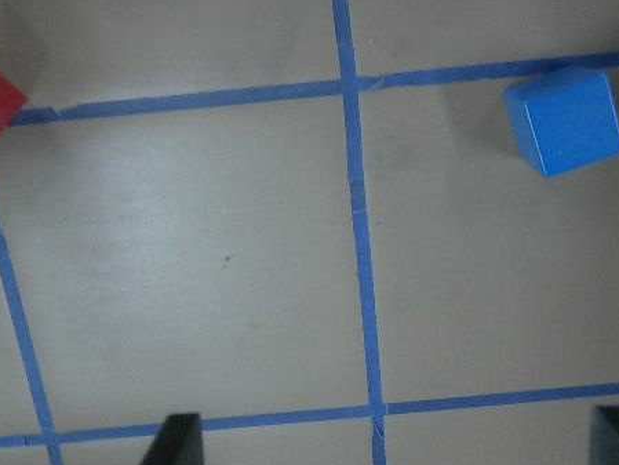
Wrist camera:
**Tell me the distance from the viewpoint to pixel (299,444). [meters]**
0.498 m.

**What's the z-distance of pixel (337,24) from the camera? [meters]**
0.392 m.

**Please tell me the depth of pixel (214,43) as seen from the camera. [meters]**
0.399 m.

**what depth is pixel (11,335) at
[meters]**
0.475 m.

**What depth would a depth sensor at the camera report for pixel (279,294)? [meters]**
0.456 m.

